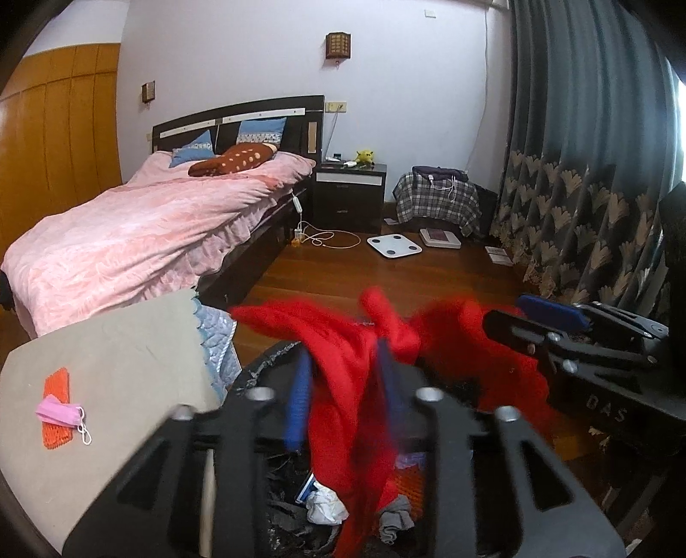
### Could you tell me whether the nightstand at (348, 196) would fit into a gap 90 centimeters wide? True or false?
true

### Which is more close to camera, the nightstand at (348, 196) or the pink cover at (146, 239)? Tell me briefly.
The pink cover, I think.

